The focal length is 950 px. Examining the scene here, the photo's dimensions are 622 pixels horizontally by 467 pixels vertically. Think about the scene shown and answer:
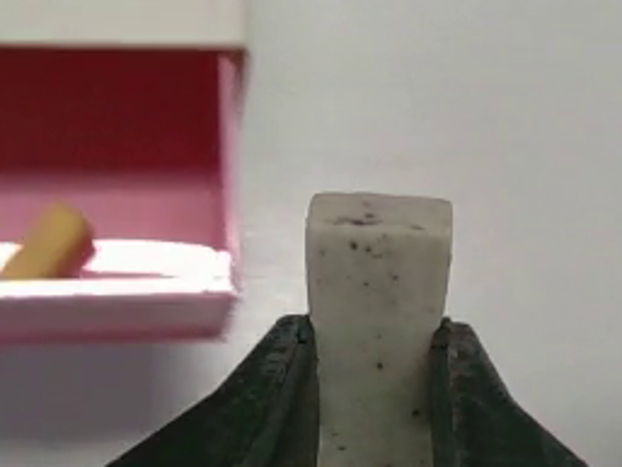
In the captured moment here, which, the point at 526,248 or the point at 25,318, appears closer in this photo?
the point at 25,318

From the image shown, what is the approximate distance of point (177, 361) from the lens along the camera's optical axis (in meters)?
0.385

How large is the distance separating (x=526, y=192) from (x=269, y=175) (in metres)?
0.116

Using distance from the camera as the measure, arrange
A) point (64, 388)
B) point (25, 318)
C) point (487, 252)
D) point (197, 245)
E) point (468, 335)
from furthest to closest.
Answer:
point (487, 252) → point (64, 388) → point (197, 245) → point (25, 318) → point (468, 335)

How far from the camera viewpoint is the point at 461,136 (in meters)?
0.428

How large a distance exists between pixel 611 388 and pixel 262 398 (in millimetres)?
330

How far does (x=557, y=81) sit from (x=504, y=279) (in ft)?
0.338

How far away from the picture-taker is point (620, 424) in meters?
0.401

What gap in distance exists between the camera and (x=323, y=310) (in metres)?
0.139

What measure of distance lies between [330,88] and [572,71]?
11.9cm

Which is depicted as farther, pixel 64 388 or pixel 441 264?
pixel 64 388

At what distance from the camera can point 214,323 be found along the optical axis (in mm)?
278

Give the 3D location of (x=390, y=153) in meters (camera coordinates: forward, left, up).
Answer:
(0.421, -0.036, 0.035)

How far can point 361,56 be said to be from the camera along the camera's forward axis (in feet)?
1.419

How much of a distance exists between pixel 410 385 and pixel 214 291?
0.111m

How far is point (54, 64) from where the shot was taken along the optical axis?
31.0 cm

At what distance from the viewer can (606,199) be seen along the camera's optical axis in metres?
0.430

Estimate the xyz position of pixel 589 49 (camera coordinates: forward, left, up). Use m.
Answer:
(0.451, -0.136, 0.089)

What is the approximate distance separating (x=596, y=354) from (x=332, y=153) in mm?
146

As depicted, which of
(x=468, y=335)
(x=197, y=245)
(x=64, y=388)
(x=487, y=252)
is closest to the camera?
(x=468, y=335)

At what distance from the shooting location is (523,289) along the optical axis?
0.412m

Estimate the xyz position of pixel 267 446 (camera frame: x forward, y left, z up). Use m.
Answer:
(0.100, 0.004, -0.022)
